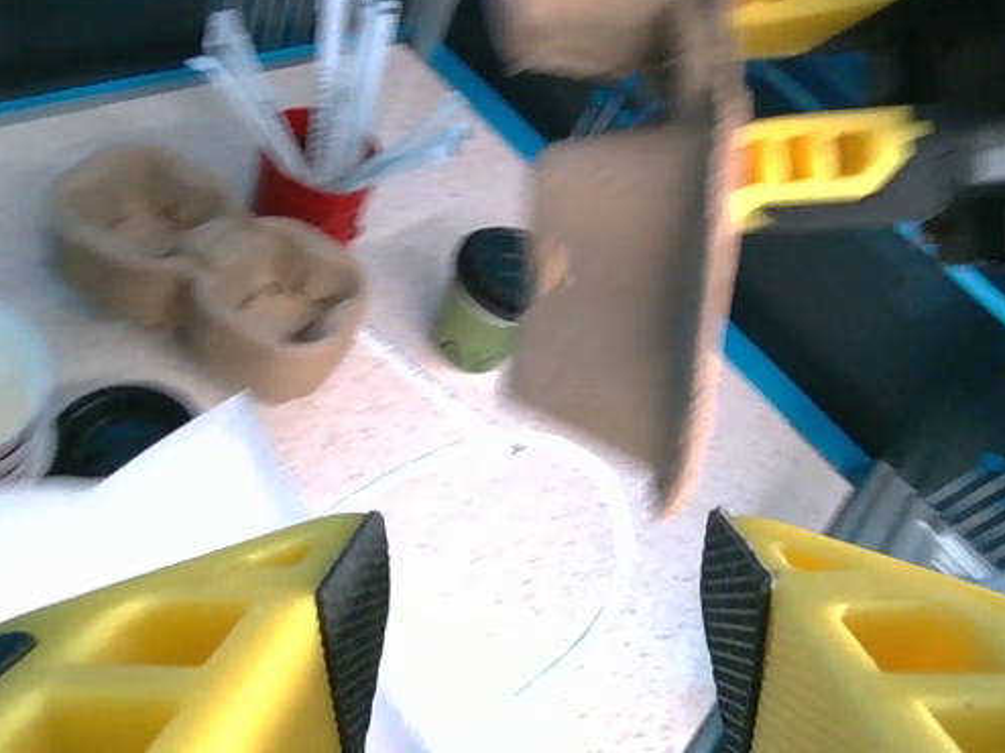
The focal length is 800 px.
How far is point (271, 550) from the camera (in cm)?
7.9
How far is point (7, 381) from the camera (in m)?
0.355
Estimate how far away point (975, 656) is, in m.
0.063
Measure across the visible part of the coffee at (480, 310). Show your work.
Physical size ≈ 12.3 cm
Opposite edges: (462, 369), (507, 228)
Size in the image = sqrt((507 - 462)^2 + (369 - 228)^2) = 148 px
